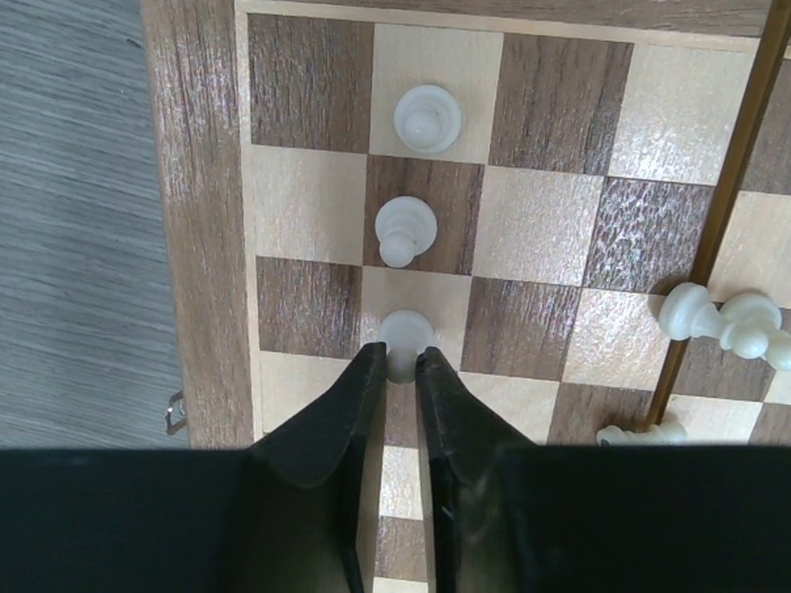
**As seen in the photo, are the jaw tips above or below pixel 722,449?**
above

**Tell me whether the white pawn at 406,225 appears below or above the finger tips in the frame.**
above

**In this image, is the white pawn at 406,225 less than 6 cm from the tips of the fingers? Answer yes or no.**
yes

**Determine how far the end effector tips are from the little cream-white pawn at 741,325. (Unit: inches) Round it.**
roughly 4 in

